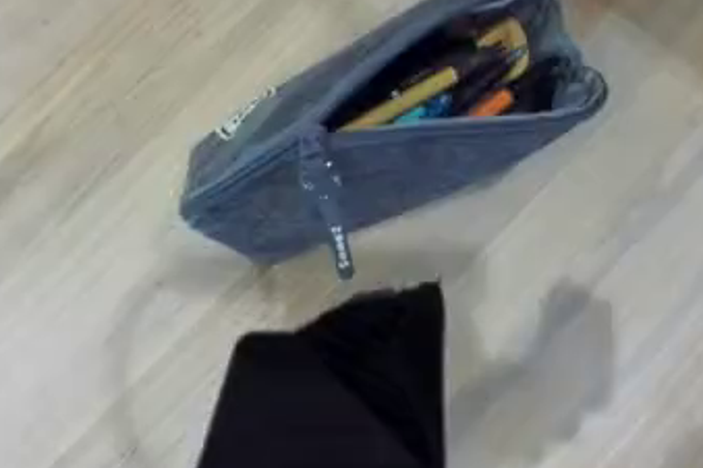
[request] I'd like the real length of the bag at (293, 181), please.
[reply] roughly 23.0 centimeters
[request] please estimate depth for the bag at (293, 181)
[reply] roughly 36.5 centimeters
